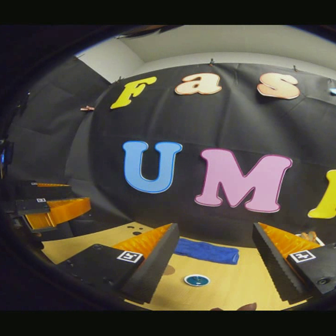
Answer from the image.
Question: How much farther into the scene does the spot at 216,191 lie than the spot at 146,260 (mm)? Format: JSON
Answer: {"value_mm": 466}

Question: How far are the spot at 146,260 and the spot at 215,181 from each other (mm)? Format: JSON
Answer: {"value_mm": 510}

Question: What's the z-distance of the round coaster seen at 197,280 from the camera (mm)? Format: JSON
Answer: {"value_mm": 314}

Question: Say the depth of the spot at 265,279. Answer in mm. Format: JSON
Answer: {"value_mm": 278}

Question: From the viewpoint of this shot, is the spot at 296,110 under 100 mm away? Format: JSON
Answer: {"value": false}

